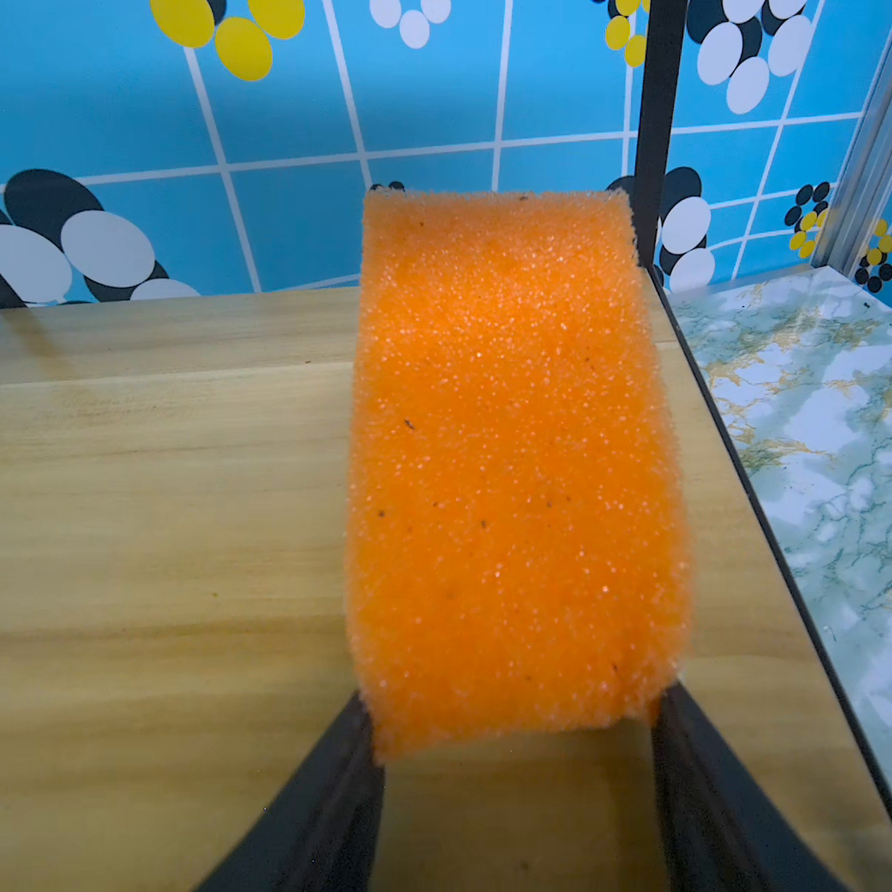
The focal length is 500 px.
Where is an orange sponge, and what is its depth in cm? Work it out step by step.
Position in the image: (514, 463)
Edge pixels: (347, 478), (677, 471)
Size in the image = sqrt((677 - 347)^2 + (478 - 471)^2) = 330 px
Actual size ≈ 6.5 cm
Distance from the camera = focal length * actual size / size in the image = 500 * 6.5 / 330 = 9.8 cm
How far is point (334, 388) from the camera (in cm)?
17.8
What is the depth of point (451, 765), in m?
0.098
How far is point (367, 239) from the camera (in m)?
0.117
